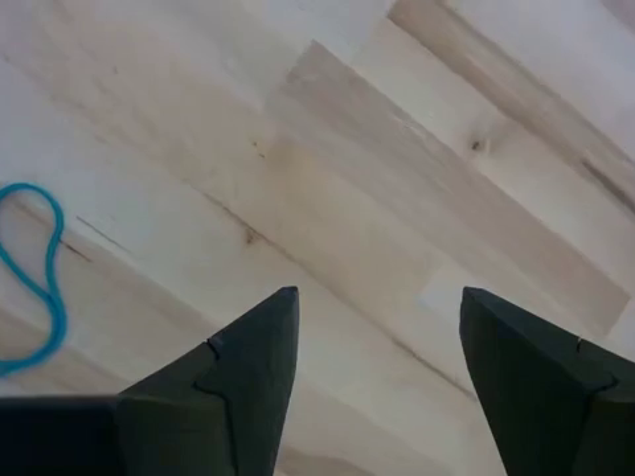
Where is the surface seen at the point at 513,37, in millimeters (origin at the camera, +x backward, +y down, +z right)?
(-208, -101, 99)

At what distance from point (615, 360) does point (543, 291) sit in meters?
0.167

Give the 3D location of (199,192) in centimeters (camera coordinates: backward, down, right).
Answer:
(-19.8, -2.1, -5.3)

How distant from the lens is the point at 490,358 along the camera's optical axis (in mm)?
88

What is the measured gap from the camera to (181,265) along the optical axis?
200mm

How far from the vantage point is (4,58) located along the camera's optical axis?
0.187 meters

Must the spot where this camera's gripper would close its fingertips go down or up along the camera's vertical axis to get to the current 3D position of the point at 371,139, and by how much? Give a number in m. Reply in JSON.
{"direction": "up", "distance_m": 0.065}

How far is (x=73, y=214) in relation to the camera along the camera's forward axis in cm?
19.4

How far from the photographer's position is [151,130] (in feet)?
0.639

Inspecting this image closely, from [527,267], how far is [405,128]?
96 mm

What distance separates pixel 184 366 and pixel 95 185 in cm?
15.4

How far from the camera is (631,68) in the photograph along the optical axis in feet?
0.708

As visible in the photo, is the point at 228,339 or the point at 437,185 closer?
the point at 228,339

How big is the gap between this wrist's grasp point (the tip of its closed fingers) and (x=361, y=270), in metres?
0.100

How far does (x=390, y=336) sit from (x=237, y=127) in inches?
4.86

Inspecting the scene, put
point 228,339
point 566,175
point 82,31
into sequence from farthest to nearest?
point 566,175 > point 82,31 > point 228,339

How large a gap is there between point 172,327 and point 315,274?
69mm

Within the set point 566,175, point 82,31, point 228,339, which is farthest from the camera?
point 566,175

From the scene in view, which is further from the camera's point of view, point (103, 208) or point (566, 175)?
point (566, 175)

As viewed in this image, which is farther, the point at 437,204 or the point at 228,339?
the point at 437,204

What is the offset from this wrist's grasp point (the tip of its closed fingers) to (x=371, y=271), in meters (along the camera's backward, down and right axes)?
(-0.100, -0.002, 0.008)

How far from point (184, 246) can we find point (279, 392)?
0.128 meters

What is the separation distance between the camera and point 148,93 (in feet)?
0.635

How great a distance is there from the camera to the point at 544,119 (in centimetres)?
21.3

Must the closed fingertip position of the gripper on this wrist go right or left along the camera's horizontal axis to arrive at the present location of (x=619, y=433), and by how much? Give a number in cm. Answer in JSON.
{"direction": "right", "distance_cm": 2.1}

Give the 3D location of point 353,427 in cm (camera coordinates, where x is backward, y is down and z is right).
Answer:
(-21.2, 9.4, 1.8)

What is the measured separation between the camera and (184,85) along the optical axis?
0.195 meters
